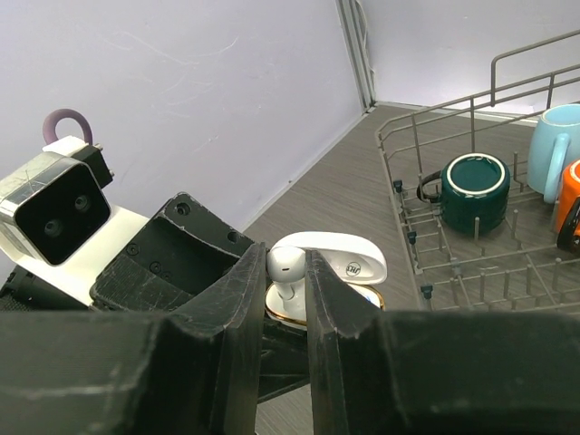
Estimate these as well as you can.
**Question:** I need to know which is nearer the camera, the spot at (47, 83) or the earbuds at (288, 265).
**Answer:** earbuds at (288, 265)

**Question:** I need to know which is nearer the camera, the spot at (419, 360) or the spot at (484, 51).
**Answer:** spot at (419, 360)

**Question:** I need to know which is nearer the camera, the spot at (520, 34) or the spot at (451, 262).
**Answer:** spot at (451, 262)

